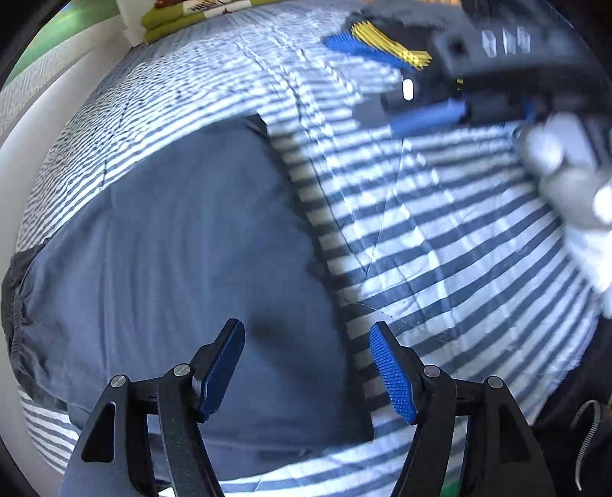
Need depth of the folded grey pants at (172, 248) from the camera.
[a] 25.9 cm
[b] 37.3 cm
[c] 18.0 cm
[c]
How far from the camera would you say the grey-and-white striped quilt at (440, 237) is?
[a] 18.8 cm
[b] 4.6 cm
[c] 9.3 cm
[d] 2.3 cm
[a]
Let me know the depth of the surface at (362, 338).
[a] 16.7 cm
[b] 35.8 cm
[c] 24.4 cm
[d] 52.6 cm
[a]
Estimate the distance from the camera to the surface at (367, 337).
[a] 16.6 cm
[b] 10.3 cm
[a]
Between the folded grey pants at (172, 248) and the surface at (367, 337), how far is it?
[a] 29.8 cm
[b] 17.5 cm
[b]
